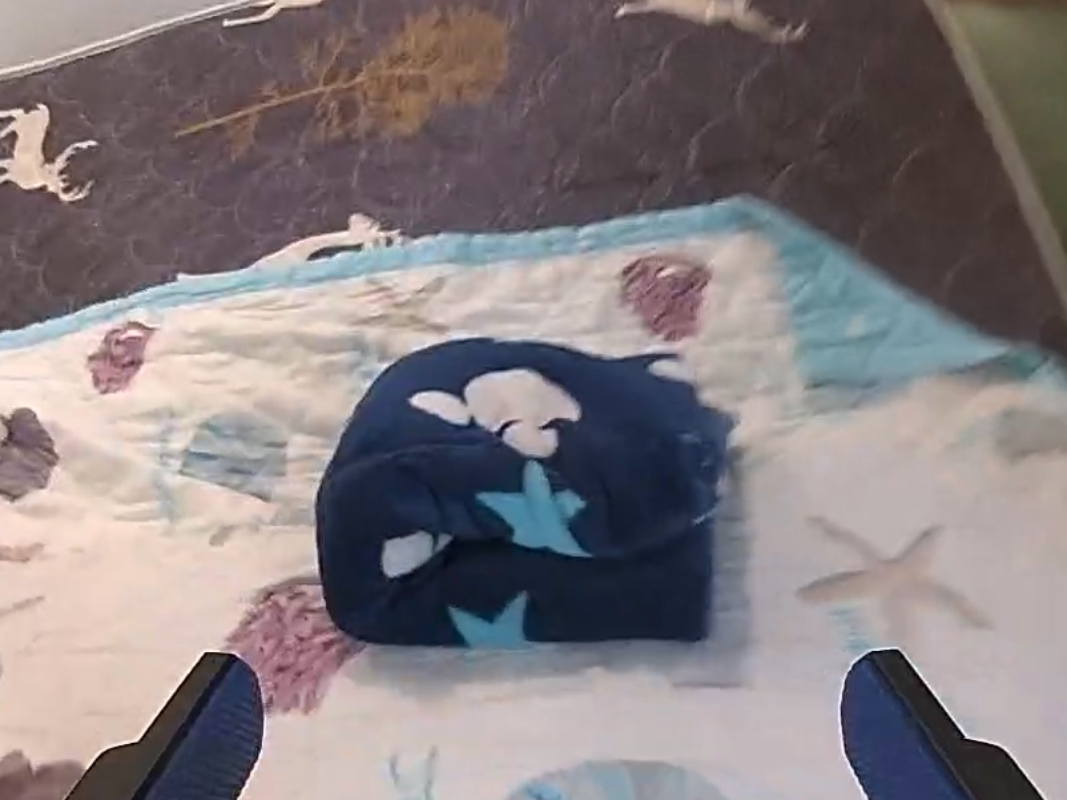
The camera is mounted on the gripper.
Question: Let me know whether the dark blanket near 508,497 exceeds 100 mm in width.
Options: No | Yes
Answer: Yes

Question: How much distance separates the camera from the dark blanket near 508,497?
Options: 690 mm | 350 mm
Answer: 350 mm

